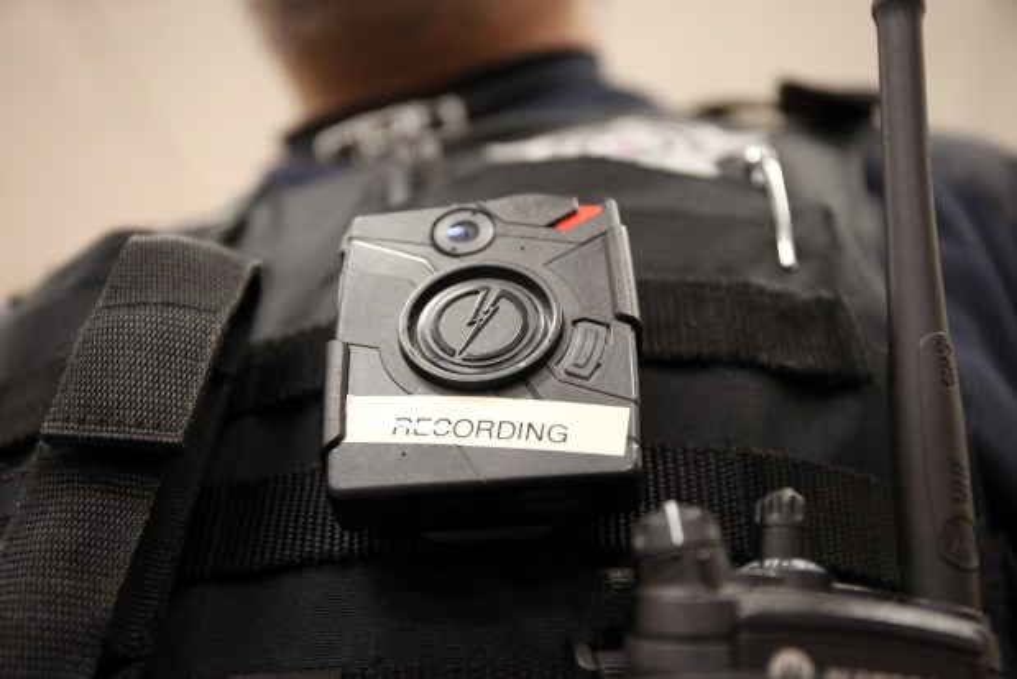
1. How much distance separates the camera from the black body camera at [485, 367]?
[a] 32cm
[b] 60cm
a
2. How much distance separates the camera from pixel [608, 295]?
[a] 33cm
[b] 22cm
a
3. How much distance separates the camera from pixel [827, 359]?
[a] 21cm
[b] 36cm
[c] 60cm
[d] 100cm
b
